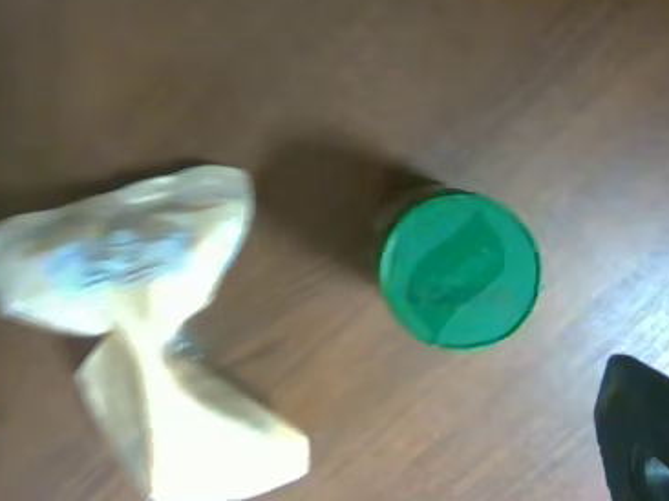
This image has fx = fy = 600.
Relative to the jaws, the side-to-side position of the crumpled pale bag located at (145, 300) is 2.6 inches to the left.
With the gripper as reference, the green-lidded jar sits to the right.
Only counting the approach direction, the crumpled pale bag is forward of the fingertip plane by 5.6 inches.
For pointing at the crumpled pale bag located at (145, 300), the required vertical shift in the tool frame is down.
